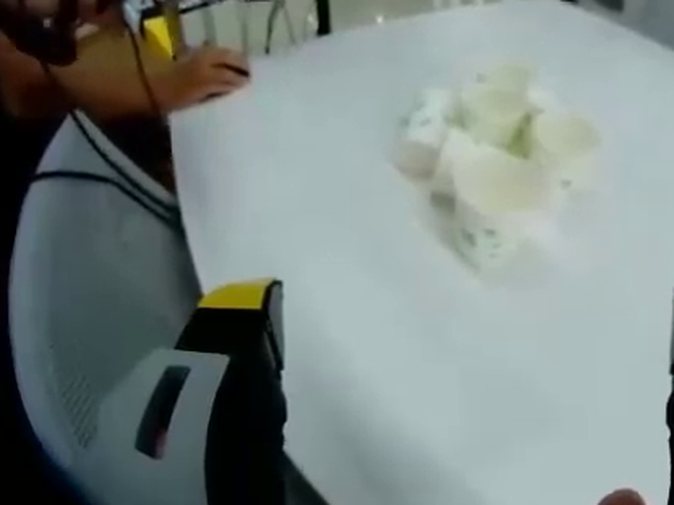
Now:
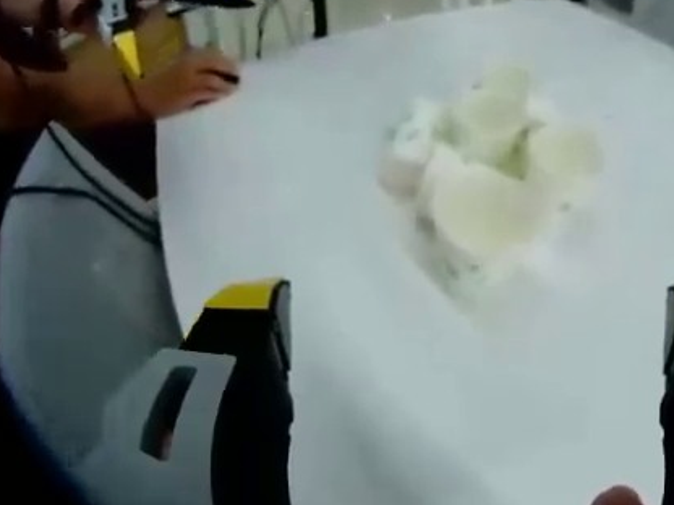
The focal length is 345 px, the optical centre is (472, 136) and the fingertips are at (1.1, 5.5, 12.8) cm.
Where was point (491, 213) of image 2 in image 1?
[504, 184]
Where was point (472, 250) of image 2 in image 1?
[488, 216]
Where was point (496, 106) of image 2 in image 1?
[499, 96]
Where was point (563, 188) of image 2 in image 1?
[563, 166]
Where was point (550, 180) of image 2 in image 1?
[552, 159]
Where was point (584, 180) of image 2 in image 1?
[582, 159]
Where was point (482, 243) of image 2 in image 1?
[496, 211]
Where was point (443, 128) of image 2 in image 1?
[454, 115]
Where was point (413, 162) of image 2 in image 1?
[428, 145]
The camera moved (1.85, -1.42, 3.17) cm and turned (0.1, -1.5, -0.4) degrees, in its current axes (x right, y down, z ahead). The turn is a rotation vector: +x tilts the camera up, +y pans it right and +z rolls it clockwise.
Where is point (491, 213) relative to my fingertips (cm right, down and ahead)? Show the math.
In image 1: (504, 184)
Lens distortion: small
Corrected for the turn = (504, 184) rotated by (-0.1, 1.5, 0.4) degrees = (513, 185)
Parallax in y = 185 - 213 = -28 px
Pixels from centre = 185 - 136 = 49 px
Depth = (focal length * move down - pixels from centre * move ahead) / parallax = (345 * (-1.42) - 49 * 3.17) / (-28) = (-489.9 - 155.33) / (-28) = -645.23 / (-28) = 23.0 cm
Right of the camera ~ 1.3 cm
Down from the camera ~ 5.3 cm
From the fingertips = (right, down, depth) - fingertips = (1.3, 5.3, 23.0) - (1.1, 5.5, 12.8) = (0.2, -0.2, 10.2) cm
Between the fingers? no
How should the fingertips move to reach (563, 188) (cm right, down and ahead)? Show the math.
In image 1: (563, 166)
Lens distortion: small
Corrected for the turn = (563, 166) rotated by (-0.1, 1.5, 0.4) degrees = (573, 167)
Parallax in y = 167 - 188 = -21 px
Pixels from centre = 167 - 136 = 31 px
Depth = (focal length * move down - pixels from centre * move ahead) / parallax = (345 * (-1.42) - 31 * 3.17) / (-21) = (-489.9 - 98.27) / (-21) = -588.17 / (-21) = 28.0 cm
Right of the camera ~ 7.6 cm
Down from the camera ~ 4.4 cm
From the fingertips = (right, down, depth) - fingertips = (7.6, 4.4, 28.0) - (1.1, 5.5, 12.8) = (6.5, -1.1, 15.2) cm
Between the fingers? no
